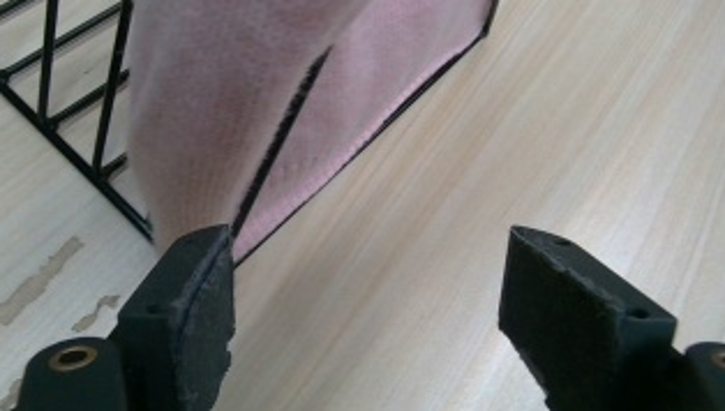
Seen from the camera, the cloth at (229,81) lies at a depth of 87 mm.
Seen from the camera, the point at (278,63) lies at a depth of 85 mm.
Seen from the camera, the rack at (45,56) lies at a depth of 172 mm.
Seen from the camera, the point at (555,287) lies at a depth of 87 mm.
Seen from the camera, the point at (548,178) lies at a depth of 239 mm.
